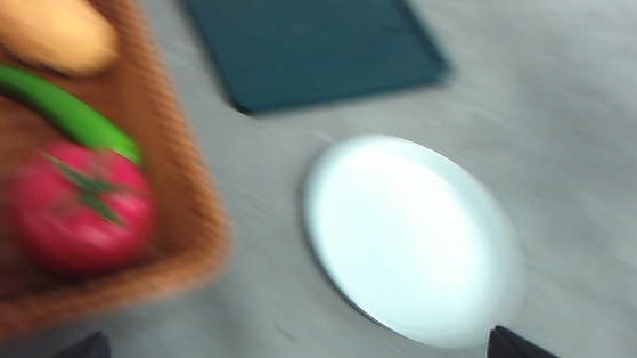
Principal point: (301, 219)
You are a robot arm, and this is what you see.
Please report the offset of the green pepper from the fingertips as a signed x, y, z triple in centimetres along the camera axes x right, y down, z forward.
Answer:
[-16.5, -10.5, 23.4]
